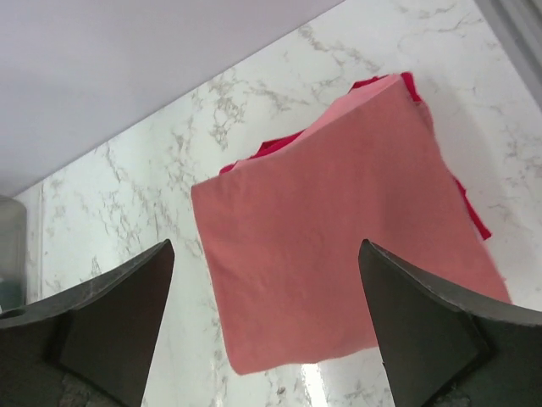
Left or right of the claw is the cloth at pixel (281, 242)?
The cloth at pixel (281, 242)? right.
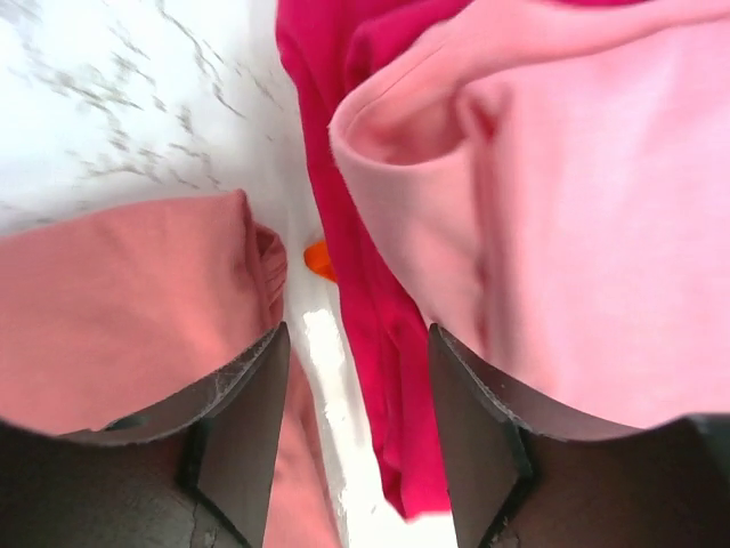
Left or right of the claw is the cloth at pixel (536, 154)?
The cloth at pixel (536, 154)? right.
